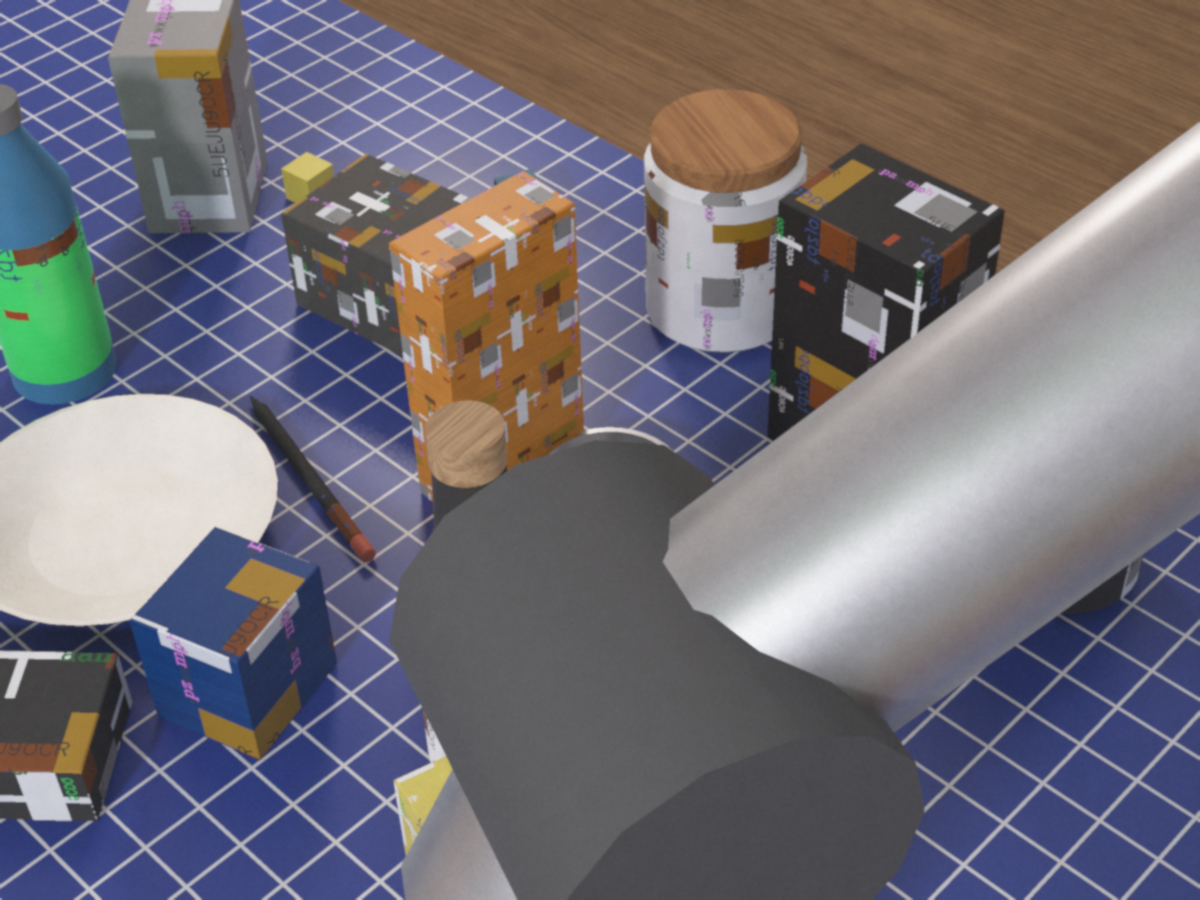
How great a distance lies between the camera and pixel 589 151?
1.25m

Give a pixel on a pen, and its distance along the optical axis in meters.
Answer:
(313, 481), 1.014 meters

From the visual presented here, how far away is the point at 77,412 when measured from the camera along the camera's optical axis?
1.04 m

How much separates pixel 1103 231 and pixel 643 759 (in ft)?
0.54

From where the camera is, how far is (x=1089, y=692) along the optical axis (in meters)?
0.91

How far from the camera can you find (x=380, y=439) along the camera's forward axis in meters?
1.05

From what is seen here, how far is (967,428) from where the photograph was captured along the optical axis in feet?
1.45

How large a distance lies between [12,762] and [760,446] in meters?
0.42

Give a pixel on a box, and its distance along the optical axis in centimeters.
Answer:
(190,114), 113.2 centimeters

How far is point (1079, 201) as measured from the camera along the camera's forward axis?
2.36m

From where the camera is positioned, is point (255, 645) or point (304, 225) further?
point (304, 225)

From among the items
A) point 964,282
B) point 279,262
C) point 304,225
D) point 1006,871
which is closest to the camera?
point 1006,871

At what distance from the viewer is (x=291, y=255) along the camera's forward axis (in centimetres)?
111.0

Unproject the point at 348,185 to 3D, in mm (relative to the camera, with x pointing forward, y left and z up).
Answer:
(1109, 147, 154)

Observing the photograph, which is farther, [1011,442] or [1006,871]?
[1006,871]

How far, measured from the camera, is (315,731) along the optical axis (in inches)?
35.51

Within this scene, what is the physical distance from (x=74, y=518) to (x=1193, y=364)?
708 mm

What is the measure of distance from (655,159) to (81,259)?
1.041 ft

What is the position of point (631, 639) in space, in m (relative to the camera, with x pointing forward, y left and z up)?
(0.447, -0.007, -0.044)
